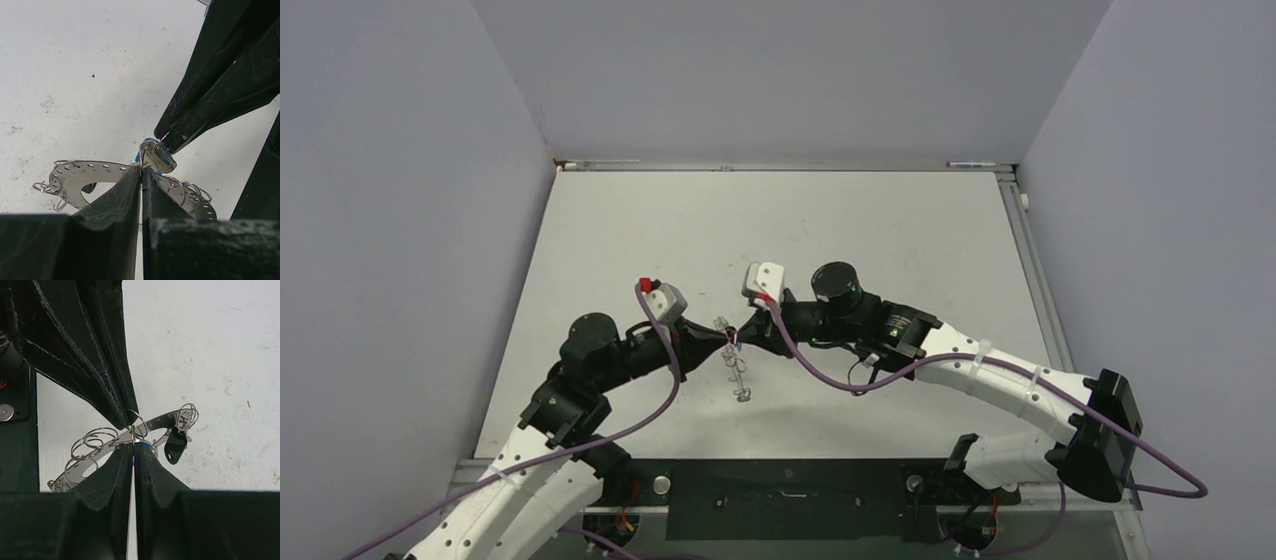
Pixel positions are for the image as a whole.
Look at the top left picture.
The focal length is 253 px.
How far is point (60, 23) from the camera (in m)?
0.531
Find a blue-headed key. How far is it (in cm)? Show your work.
Position in the image: (157, 159)
Endpoints: (140, 148), (176, 165)
Apparent size = √((176 - 140)² + (165 - 148)²) = 40 px
Actual size ≈ 2.5 cm
Distance = focal length × actual size / apparent size = 253 × 2.5 / 40 = 15.8 cm
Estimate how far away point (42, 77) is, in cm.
44.9
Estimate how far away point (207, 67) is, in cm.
12.5
